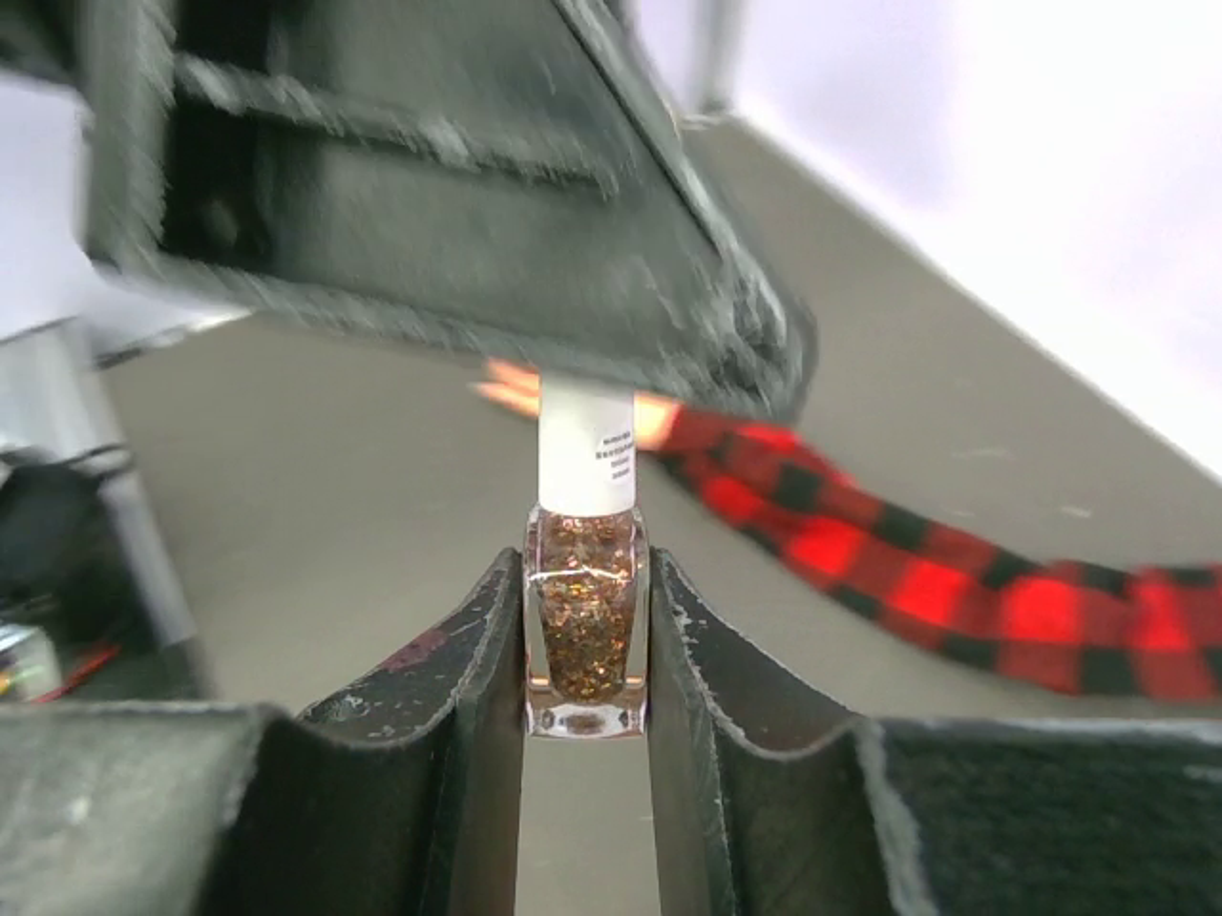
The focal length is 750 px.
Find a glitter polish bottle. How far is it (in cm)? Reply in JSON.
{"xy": [587, 544], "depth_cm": 11.7}
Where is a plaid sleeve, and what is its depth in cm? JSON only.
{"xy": [1072, 628], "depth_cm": 44.6}
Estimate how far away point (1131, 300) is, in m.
0.604
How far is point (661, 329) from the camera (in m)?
0.091
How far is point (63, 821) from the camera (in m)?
0.030
